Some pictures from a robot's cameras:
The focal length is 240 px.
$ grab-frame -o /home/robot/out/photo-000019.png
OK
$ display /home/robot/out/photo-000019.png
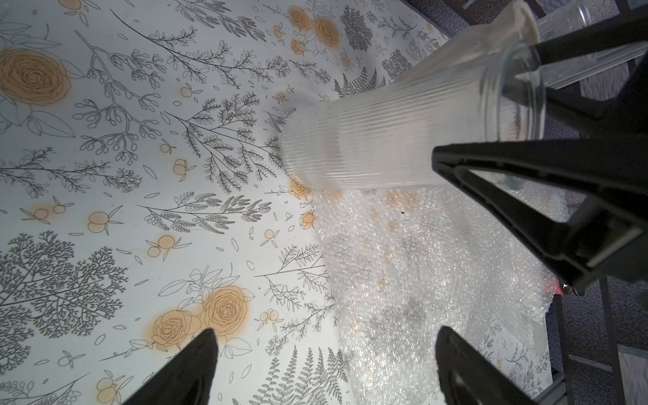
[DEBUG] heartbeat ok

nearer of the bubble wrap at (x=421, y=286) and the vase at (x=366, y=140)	the vase
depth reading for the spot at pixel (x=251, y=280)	9.2 inches
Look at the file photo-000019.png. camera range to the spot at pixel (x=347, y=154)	8.0 inches
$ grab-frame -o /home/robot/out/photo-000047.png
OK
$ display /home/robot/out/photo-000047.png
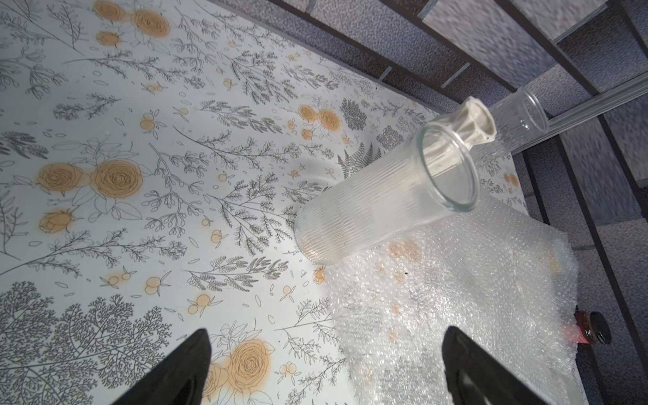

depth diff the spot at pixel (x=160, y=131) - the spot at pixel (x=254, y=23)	-5.1 inches
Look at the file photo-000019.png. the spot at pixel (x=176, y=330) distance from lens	7.8 inches
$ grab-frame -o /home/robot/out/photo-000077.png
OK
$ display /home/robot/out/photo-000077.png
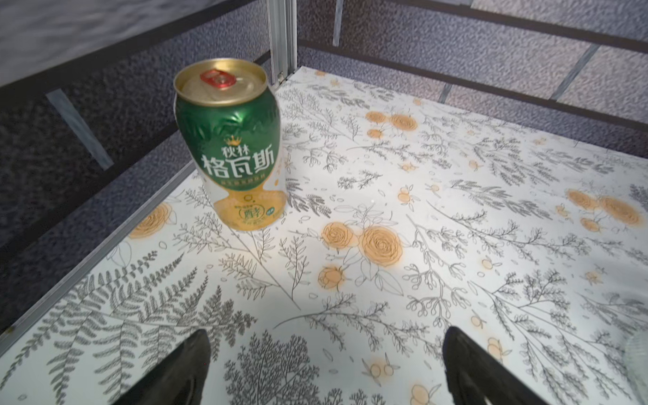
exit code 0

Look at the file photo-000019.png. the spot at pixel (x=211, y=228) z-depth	8.7 inches
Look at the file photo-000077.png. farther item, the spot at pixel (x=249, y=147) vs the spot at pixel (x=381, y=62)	the spot at pixel (x=381, y=62)
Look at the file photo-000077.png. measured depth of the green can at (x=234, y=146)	5.5 inches
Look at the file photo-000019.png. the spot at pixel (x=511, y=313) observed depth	19.3 inches
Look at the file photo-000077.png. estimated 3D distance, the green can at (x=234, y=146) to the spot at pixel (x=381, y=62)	14.0 inches
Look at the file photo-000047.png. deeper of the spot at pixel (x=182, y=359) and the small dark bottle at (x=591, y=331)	the small dark bottle at (x=591, y=331)
